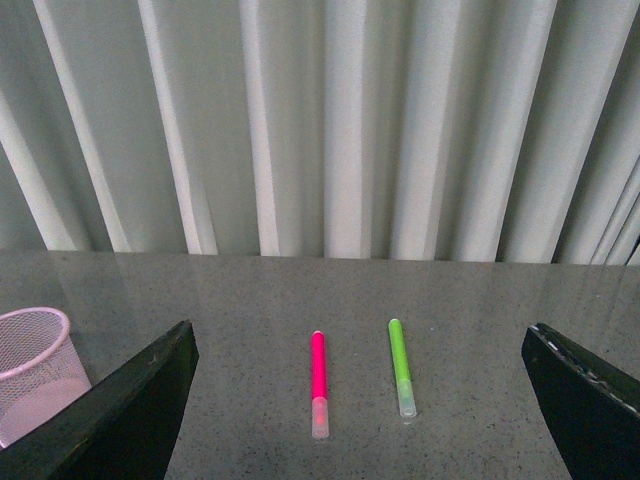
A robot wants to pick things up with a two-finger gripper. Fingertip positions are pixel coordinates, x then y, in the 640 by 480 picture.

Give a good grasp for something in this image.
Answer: [[302, 380], [336, 380]]

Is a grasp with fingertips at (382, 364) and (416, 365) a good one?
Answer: Yes

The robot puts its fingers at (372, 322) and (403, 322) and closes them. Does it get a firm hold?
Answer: No

